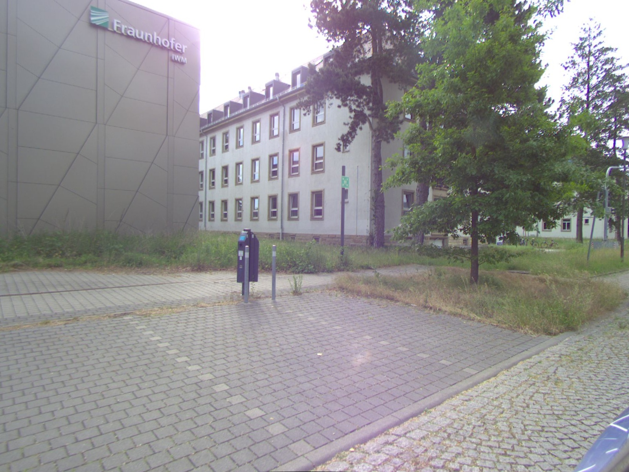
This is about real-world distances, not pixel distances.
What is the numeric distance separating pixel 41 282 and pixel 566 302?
1093cm

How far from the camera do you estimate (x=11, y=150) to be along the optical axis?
13.3 m

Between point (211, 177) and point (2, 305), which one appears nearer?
point (2, 305)

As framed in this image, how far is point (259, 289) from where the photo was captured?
29.7 ft

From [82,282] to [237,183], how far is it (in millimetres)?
29996

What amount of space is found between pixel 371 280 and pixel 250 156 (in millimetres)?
29130

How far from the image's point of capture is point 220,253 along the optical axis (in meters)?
12.9

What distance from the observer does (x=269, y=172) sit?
113 feet

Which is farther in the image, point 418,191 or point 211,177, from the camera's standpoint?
point 211,177

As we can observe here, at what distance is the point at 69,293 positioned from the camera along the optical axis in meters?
7.83

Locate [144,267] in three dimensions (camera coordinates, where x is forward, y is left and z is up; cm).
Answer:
(1151, 505, -90)

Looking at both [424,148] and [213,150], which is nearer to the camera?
[424,148]

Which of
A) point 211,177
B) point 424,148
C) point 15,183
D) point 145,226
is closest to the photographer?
point 424,148

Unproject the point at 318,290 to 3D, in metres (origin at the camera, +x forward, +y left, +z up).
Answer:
(9.30, -0.10, -1.24)

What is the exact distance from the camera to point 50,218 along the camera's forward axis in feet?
46.2

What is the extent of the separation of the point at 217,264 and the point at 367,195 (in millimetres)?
15397

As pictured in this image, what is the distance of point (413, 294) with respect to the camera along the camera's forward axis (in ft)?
26.9

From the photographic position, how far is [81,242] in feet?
38.9

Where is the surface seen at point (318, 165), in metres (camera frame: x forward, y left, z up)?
(30.53, -0.34, 5.29)

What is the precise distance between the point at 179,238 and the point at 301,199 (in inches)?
690

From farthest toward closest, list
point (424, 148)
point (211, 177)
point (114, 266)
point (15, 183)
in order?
1. point (211, 177)
2. point (15, 183)
3. point (114, 266)
4. point (424, 148)

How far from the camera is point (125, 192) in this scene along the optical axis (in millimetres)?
15746

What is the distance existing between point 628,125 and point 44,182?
165ft
